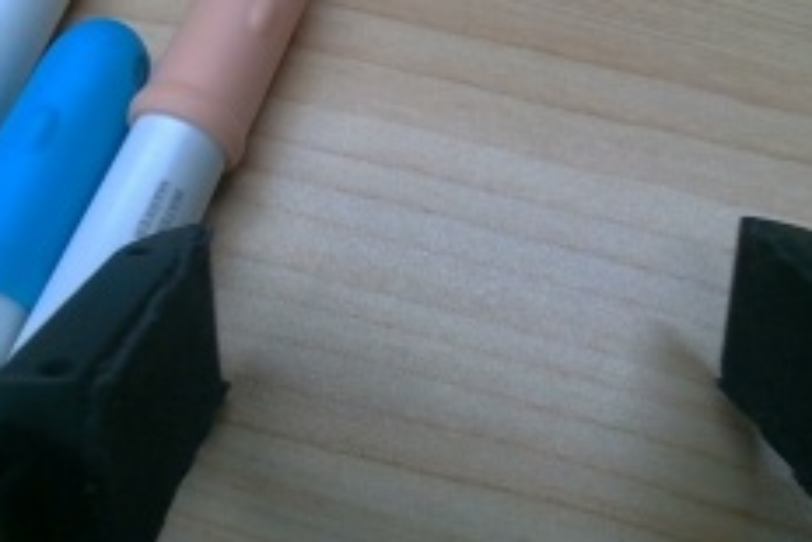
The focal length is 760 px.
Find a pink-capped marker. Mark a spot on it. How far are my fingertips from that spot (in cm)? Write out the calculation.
Where the fingertips would meet: at (468, 258), depth ≈ 11.2 cm
Pink-capped marker: at (194, 106), depth ≈ 11.1 cm
Forward = object depth - fingertip depth = 11.1 - 11.2 = -0.1 cm
Right of the fingertips ≈ -4.0 cm
Down from the fingertips ≈ -2.2 cm
Distance = √(forward² + right² + down²) = √((-0.1)² + (-4.0)² + (-2.2)²) = 4.6 cm
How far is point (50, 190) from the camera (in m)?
0.10
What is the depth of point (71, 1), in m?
0.14
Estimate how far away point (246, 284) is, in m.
0.11
